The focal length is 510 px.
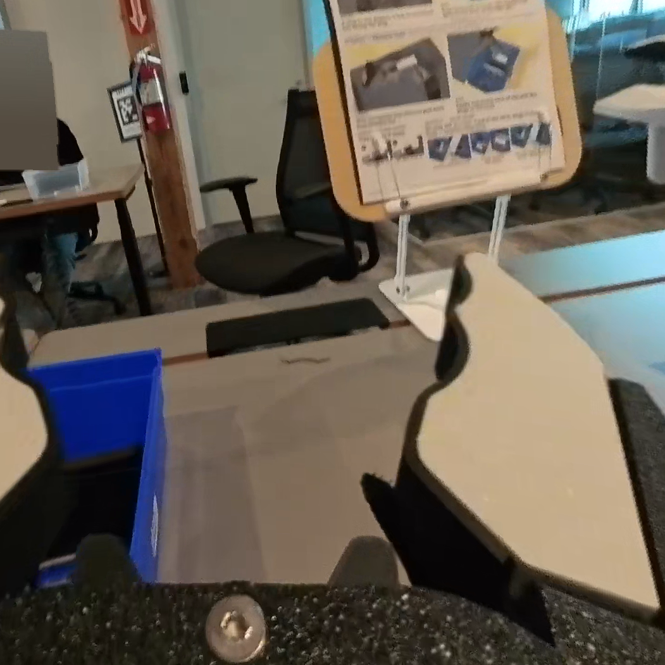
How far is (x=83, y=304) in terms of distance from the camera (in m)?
2.721

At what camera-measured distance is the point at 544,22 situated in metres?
0.684

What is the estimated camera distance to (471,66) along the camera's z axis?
26.02 inches

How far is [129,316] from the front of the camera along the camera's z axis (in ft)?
8.281

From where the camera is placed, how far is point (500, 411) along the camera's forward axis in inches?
3.32

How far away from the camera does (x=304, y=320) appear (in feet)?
2.469

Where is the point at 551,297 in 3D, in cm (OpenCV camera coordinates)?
(28.8, -5.7, 77.3)

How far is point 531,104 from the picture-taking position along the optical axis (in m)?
0.695

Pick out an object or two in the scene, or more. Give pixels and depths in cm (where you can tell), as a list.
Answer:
- blue bin (108, 393): 48.0 cm
- black cable cover (292, 318)
- grey table (285, 447): 50.6 cm
- white stand (417, 301): 77.0 cm
- instruction board (438, 64): 64.7 cm

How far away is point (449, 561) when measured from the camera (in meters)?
0.076

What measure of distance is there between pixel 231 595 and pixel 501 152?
0.724 meters

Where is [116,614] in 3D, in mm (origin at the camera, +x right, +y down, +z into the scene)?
(-21, 27, 49)
